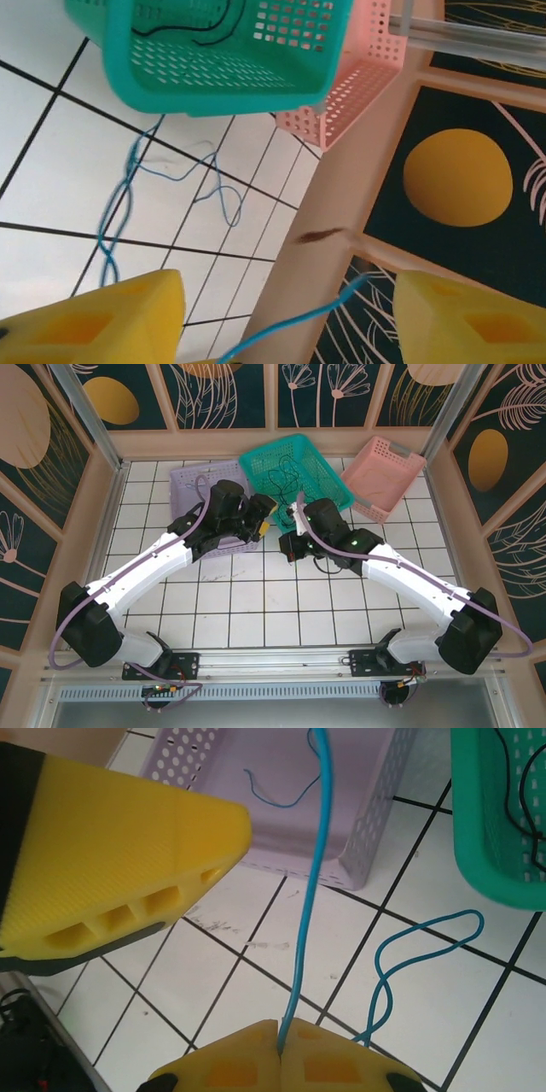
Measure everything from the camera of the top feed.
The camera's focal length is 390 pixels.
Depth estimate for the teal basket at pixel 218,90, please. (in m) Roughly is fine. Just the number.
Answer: 0.26
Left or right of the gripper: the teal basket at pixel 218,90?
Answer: left
